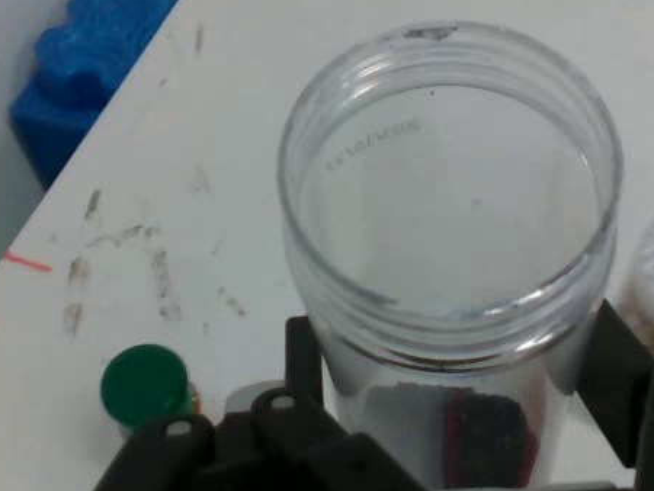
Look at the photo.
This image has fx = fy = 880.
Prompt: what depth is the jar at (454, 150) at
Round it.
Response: The jar at (454, 150) sits about 18 centimetres away.

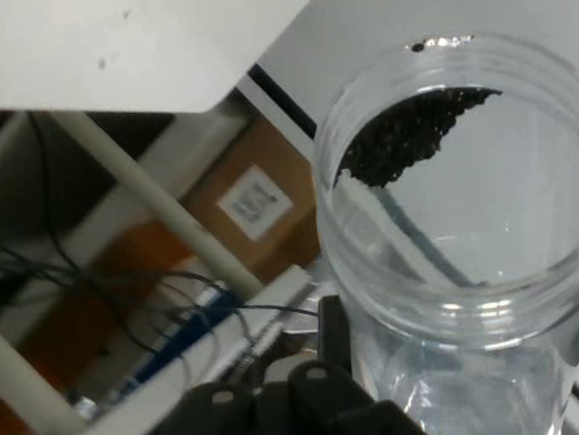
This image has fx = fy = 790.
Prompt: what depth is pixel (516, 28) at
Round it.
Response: Pixel (516, 28) sits about 100 centimetres away.

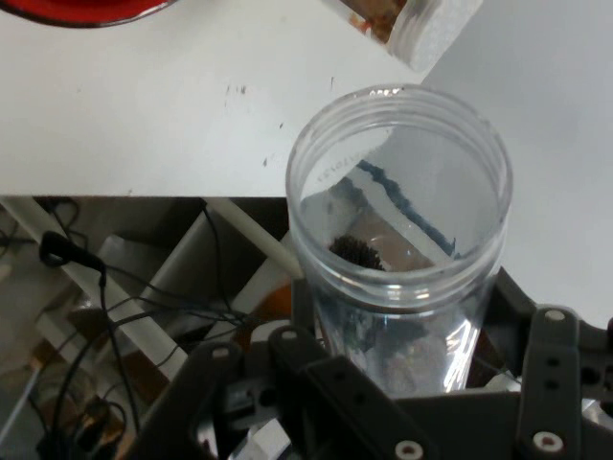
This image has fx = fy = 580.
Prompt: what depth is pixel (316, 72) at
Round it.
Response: Pixel (316, 72) sits about 53 centimetres away.

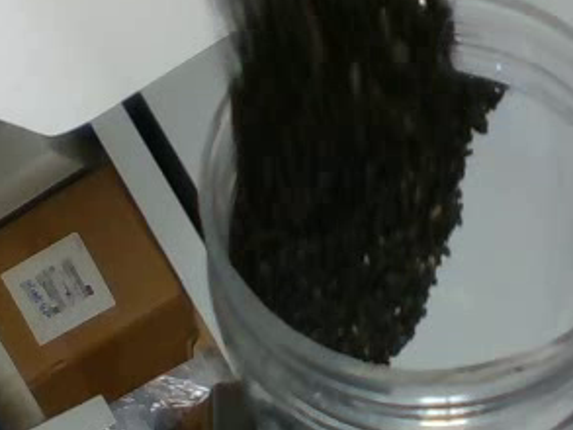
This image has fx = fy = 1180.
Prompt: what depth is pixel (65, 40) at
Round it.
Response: Pixel (65, 40) sits about 63 centimetres away.

